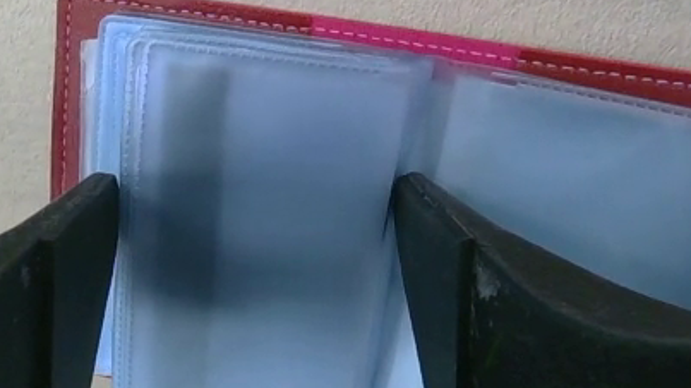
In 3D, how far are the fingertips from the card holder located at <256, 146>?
17 mm
